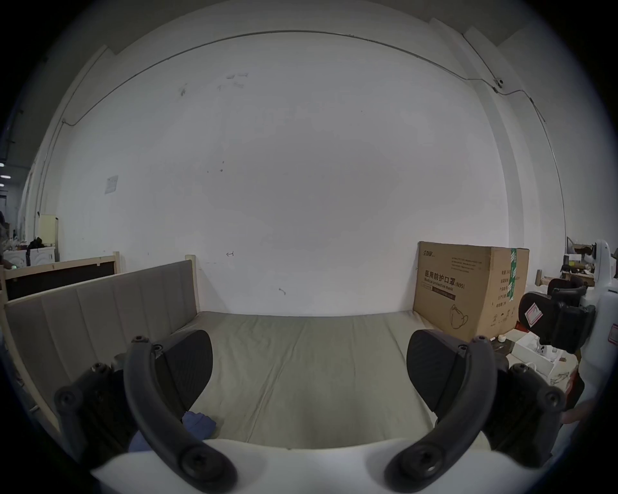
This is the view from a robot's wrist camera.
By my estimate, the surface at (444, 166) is 112.0 centimetres from the camera.
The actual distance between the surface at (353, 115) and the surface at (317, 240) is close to 95.1 centimetres.
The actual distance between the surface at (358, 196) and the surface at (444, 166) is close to 84.1 centimetres.
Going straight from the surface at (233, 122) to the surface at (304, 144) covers 56.4 centimetres.
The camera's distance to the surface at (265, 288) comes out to 111.8 centimetres.
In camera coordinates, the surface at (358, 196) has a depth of 111.1 centimetres.
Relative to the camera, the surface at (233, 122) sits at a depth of 104.0 centimetres.
